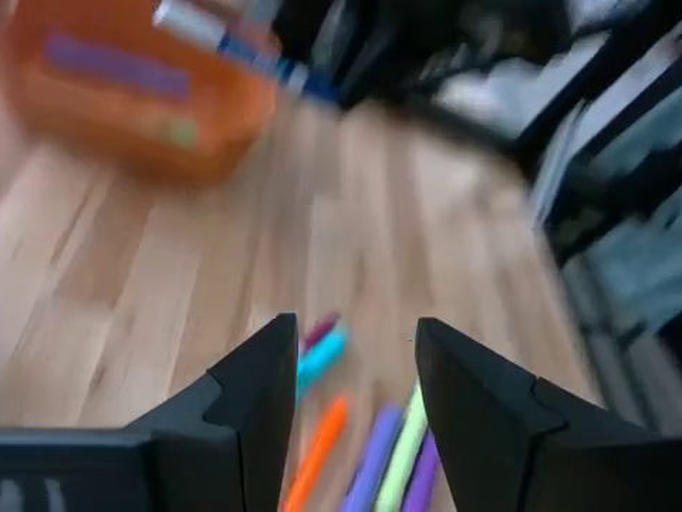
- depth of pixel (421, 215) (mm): 509
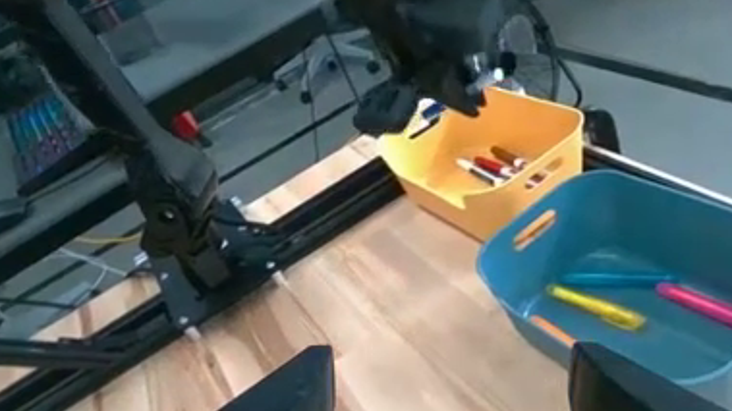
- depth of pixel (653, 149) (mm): 2134
